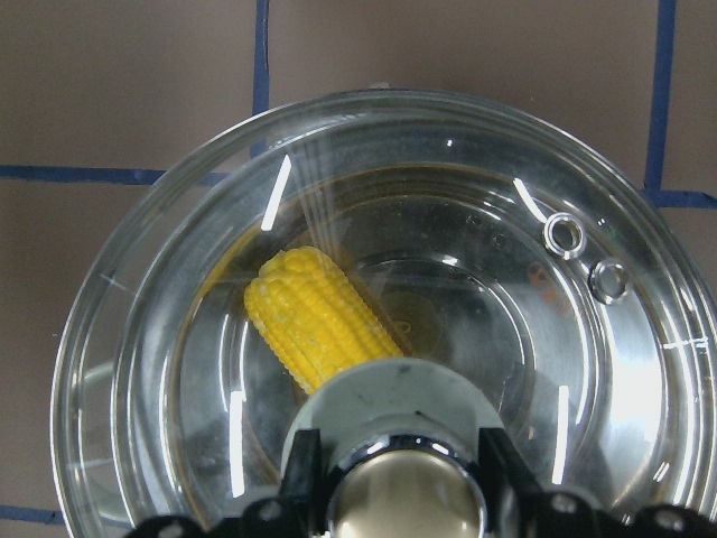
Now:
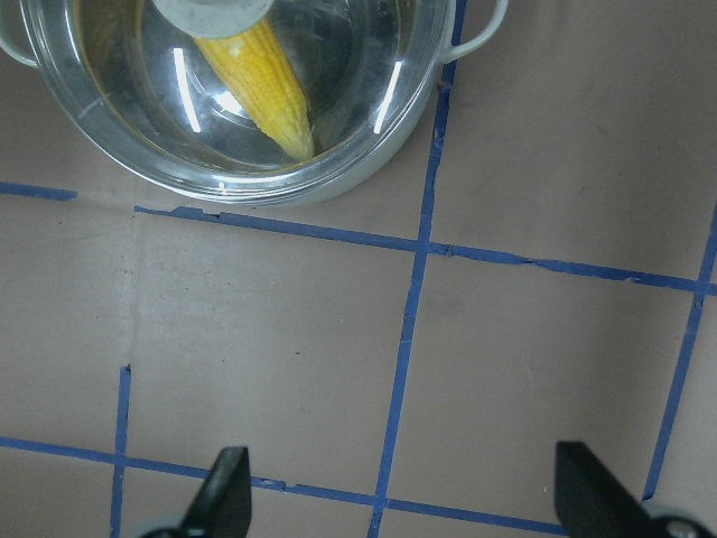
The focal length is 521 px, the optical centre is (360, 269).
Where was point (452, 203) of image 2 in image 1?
hidden
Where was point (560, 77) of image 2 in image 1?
out of view
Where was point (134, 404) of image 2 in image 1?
out of view
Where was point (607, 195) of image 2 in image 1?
out of view
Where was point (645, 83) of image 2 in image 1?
out of view
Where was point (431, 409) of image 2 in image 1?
out of view
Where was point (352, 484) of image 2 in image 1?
out of view
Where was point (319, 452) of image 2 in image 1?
out of view
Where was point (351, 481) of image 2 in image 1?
out of view
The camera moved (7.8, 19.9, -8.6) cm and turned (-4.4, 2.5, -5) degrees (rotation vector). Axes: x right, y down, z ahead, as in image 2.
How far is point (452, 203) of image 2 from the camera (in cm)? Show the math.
In image 1: hidden, so can't triangulate
Estimated depth ≈ 42.9 cm
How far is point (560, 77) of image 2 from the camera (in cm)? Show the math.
In image 1: out of view, so can't triangulate
Estimated depth ≈ 40.9 cm
